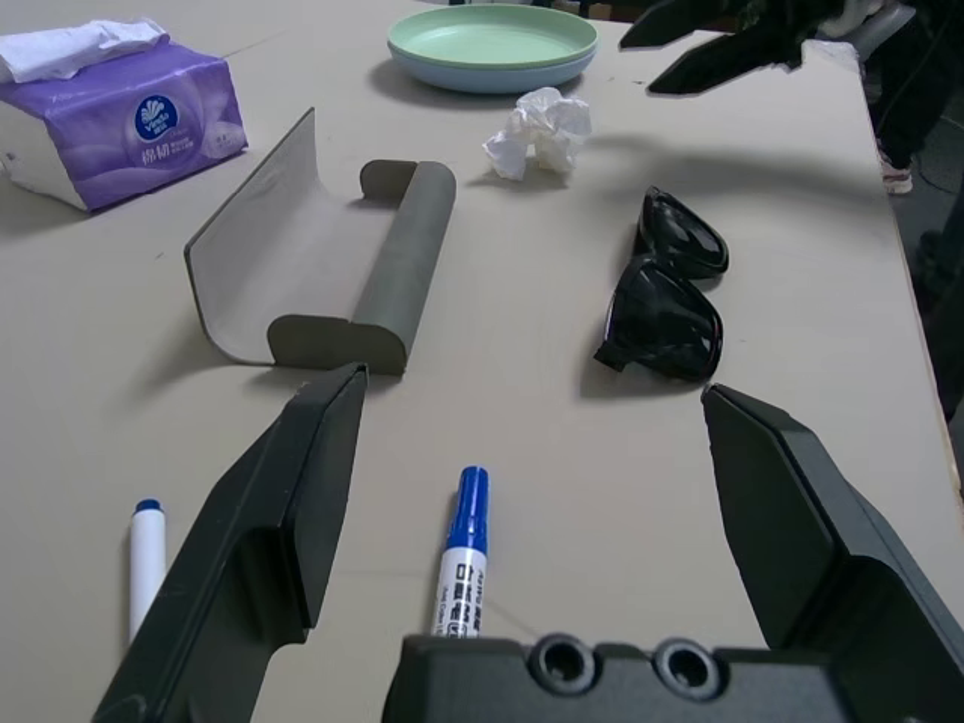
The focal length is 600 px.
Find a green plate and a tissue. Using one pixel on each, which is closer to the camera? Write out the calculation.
Green plate: pixel (460, 36), depth ≈ 59.1 cm
Tissue: pixel (547, 121), depth ≈ 37.4 cm
Compare the depths: 37.4 < 59.1
Answer: tissue
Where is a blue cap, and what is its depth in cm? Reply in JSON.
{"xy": [470, 523], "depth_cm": 19.4}
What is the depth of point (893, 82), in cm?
151.1
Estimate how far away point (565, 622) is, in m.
0.182
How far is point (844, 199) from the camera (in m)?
0.380
